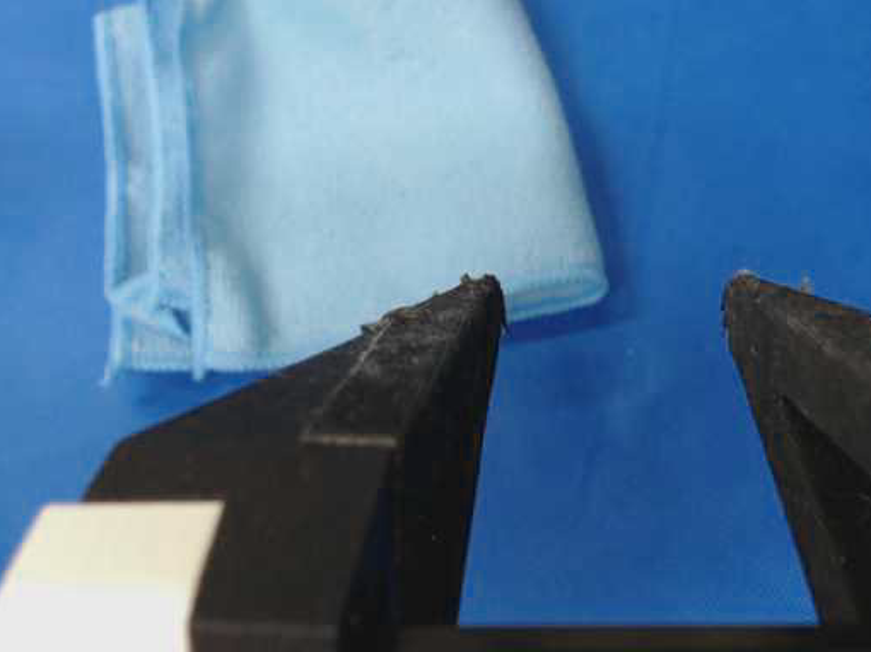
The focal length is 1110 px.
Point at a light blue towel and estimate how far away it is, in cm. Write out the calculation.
Pixel: (339, 140)
Opposite edges: (107, 190), (558, 103)
Apparent size = √((558 - 107)² + (190 - 103)²) = 459 px
Physical size ≈ 14.7 cm
Depth = focal length × physical size / apparent size = 1110 × 14.7 / 459 = 35.5 cm
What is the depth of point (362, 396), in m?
0.099
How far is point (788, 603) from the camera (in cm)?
29.7
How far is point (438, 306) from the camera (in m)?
0.132
